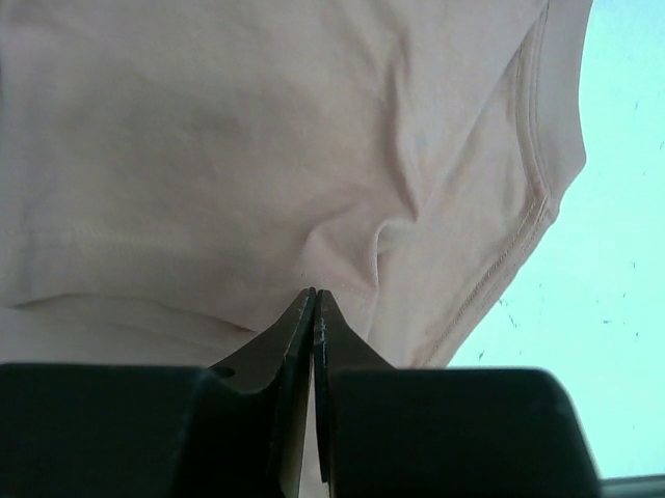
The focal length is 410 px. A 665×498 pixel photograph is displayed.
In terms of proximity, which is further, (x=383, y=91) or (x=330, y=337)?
(x=383, y=91)

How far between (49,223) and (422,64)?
15.0 centimetres

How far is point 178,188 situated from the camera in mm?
157

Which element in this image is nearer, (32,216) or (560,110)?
(32,216)

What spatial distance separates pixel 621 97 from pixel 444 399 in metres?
0.222

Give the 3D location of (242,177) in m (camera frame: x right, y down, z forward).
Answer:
(-0.036, -0.031, 0.163)

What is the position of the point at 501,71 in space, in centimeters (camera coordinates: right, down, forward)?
(6.8, -7.4, 16.2)

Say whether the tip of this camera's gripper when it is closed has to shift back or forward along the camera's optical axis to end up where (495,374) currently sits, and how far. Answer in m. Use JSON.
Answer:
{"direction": "back", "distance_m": 0.114}

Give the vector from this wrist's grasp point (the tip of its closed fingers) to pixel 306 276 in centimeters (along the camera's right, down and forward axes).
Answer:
(-0.5, -0.8, 2.1)

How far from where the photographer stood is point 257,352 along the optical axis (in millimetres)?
89

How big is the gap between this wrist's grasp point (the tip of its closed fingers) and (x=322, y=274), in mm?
21

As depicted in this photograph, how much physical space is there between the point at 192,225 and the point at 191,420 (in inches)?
5.57

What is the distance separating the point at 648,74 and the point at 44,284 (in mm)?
277

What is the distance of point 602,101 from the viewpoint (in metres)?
0.190

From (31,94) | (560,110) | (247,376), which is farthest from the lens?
(560,110)

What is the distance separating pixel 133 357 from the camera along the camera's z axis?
173 millimetres

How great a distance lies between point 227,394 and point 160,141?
0.139 meters

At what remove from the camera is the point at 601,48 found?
0.180 metres

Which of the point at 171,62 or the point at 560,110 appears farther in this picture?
the point at 560,110

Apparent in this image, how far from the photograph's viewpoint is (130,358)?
0.172m

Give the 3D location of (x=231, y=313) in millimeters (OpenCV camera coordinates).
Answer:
(-44, 25, 175)

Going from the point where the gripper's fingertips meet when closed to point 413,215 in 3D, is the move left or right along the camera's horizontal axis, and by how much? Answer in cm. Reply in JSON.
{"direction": "right", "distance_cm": 4.0}

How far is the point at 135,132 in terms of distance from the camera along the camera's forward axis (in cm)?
14.7

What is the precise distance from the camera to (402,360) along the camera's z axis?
8.43 inches

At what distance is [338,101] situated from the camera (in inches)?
6.25

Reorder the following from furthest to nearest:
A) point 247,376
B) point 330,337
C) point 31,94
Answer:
point 31,94
point 330,337
point 247,376

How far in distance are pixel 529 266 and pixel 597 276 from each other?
4.8 cm
